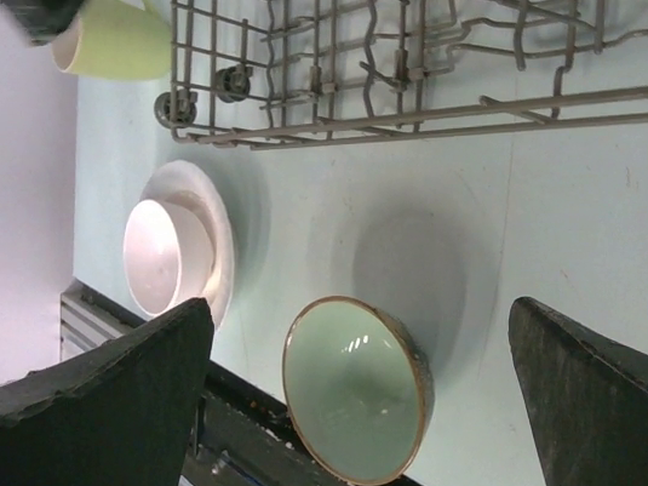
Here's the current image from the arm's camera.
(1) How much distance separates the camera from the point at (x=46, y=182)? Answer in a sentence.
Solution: From where the picture was taken, the point at (x=46, y=182) is about 80.5 centimetres away.
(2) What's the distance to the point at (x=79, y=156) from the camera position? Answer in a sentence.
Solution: In this image, the depth of the point at (x=79, y=156) is roughly 77.9 centimetres.
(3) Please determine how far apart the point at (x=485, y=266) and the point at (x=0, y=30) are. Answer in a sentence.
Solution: The segment joining the point at (x=485, y=266) and the point at (x=0, y=30) has a length of 73.4 centimetres.
